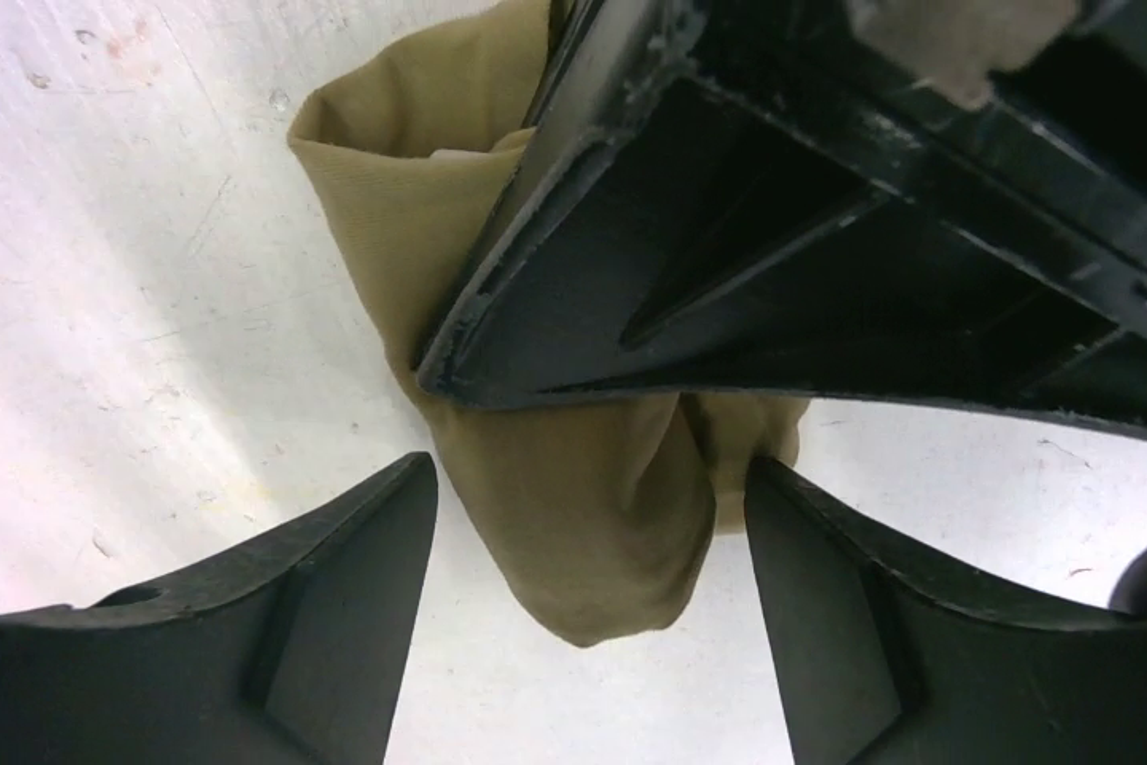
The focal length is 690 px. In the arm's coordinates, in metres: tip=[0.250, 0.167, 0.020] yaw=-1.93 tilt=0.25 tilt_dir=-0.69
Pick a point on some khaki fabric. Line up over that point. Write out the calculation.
Khaki fabric: pixel (595, 485)
Where the gripper would land: (587, 466)
Error right in the image ≈ 0.000 m
Error up in the image ≈ 0.015 m (measured parallel to the ground, though from here the point appears below the landing spot)
Image right, in the arm's axes = (cos(yaw), sin(yaw)) = (cos(-1.93), sin(-1.93)) = (-0.352, -0.936)
Image up, in the arm's axes = (-sin(yaw), cos(yaw)) = (0.936, -0.352)
Move = error right * image right + error up * image up = 0.000 * (-0.352, -0.936) + 0.015 * (0.936, -0.352) = (0.014, -0.005) m
Goal = tip + move = (0.250, 0.167) + (0.014, -0.005) = (0.264, 0.162) m
Distance to move = sqrt(0.014^2 + (-0.005)^2) = 0.015 m
Lined up before the move (within 0.02 m)? 0.015 < 0.02, so yes
